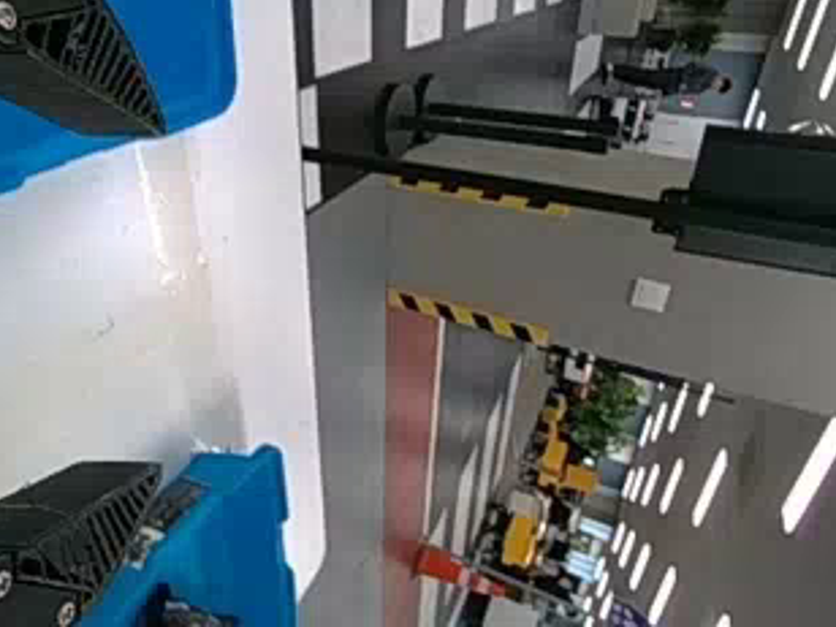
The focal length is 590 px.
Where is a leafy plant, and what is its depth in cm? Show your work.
Pixel: (603, 413)
Opposite edges: (583, 402), (626, 425)
Size in the image = √((626 - 583)² + (425 - 402)²) = 49 px
Real size ≈ 83.3 cm
Depth = focal length · real size / size in the image = 590 · 83.3 / 49 = 1003.0 cm
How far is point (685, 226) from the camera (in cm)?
146.9
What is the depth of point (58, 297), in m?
0.392
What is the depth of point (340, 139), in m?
2.189
